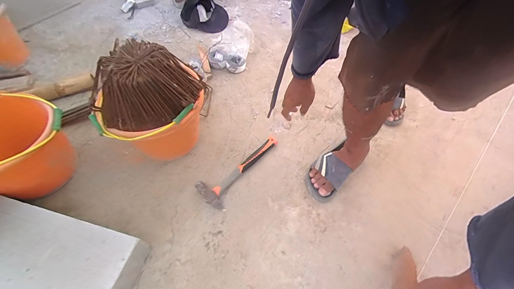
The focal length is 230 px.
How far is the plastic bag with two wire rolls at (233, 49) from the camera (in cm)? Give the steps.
Edge pixels: (237, 19), (221, 69)
Physical span ≈ 24.4 cm
Span in the image = √((237 - 221)² + (69 - 19)²) = 52 px
Depth = focal length · physical span / span in the image = 230 · 24.4 / 52 = 107.9 cm
